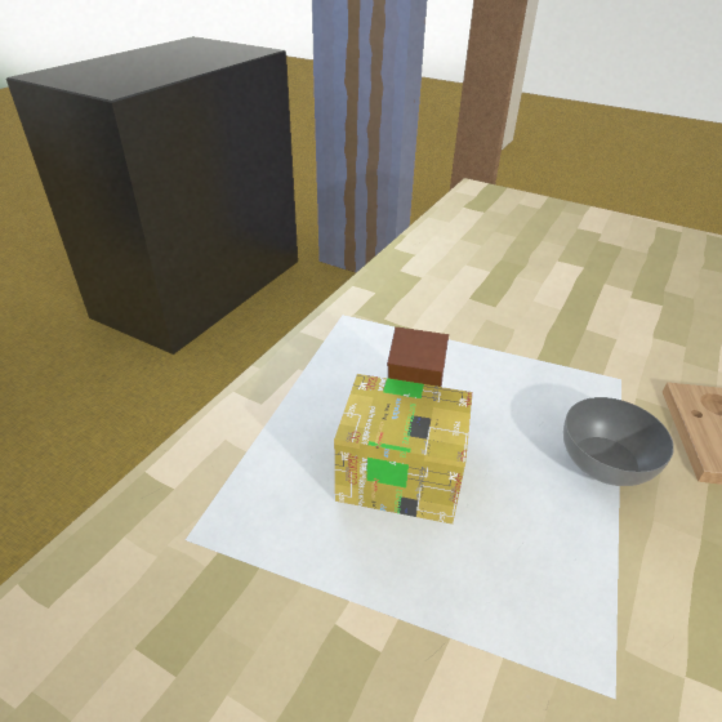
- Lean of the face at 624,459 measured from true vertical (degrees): 90 deg
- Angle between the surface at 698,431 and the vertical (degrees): 90 deg
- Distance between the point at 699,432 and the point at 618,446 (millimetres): 90 millimeters
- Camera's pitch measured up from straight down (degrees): 51 deg
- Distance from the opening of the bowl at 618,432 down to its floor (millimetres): 40 millimeters
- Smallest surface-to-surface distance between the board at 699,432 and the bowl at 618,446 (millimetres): 44 millimeters
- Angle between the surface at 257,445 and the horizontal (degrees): 1 deg
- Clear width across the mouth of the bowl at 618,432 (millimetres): 98 millimeters
